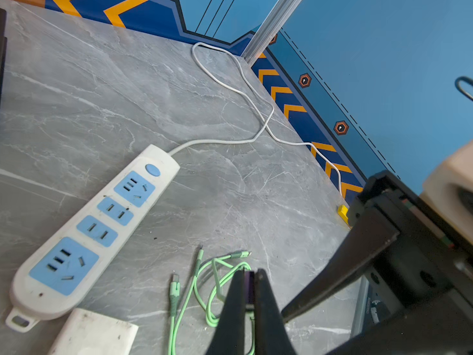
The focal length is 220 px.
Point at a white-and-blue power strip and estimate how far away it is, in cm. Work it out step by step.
Position in the image: (92, 233)
Opposite edges: (69, 219), (110, 262)
Size in the image = √((110 − 69)² + (262 − 219)²) = 59 px
True size ≈ 5.2 cm
Depth = focal length × true size ÷ size in the image = 220 × 5.2 ÷ 59 = 19.4 cm
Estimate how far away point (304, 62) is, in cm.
74.7
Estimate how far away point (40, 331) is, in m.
0.172
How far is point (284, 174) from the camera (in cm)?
53.9
